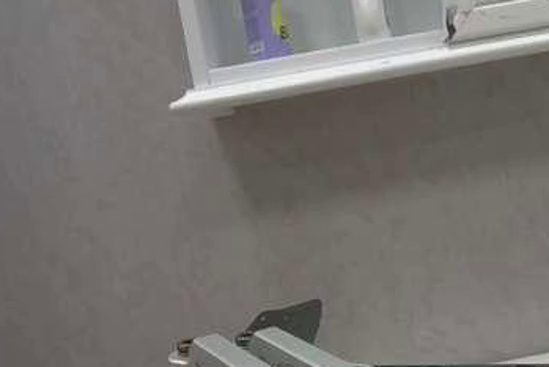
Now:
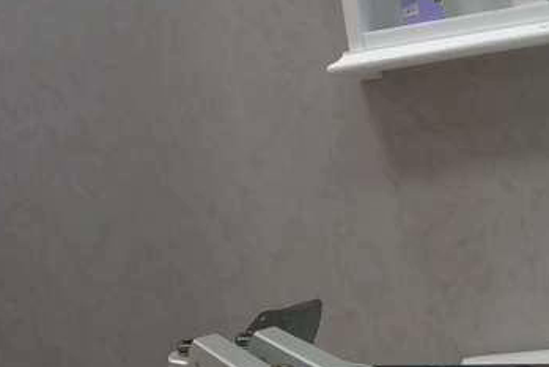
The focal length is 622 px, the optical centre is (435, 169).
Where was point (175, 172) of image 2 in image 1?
[11, 219]
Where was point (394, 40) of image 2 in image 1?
[239, 76]
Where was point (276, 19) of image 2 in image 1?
[121, 57]
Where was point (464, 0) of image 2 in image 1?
[313, 37]
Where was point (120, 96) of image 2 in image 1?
out of view
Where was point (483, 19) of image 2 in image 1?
[328, 56]
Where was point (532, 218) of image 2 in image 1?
[390, 248]
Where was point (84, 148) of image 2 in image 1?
out of view
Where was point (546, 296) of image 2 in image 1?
[408, 325]
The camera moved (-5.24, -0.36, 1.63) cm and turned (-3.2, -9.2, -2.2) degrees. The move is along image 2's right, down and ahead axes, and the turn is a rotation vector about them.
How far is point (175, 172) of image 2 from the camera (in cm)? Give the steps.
Same point in image 1: (11, 219)
Lens distortion: too large to triangulate
Depth by eye ≈ 81.4 cm
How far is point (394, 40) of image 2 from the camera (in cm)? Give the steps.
Same point in image 1: (239, 76)
Lens distortion: small
Without the rotation = (239, 76) rotated by (3.2, 9.2, 2.2) degrees = (347, 39)
Parallax in x = 347 - 394 = -47 px
Pixels from centre = 347 - 435 = -88 px
Depth = (focal length · move right - pixels from centre · move ahead) / parallax = (622 · (-5.24) - (-88) · 1.63) / (-47) = (-3259.28 - (-143.44)) / (-47) = -3115.84 / (-47) = 66.3 cm
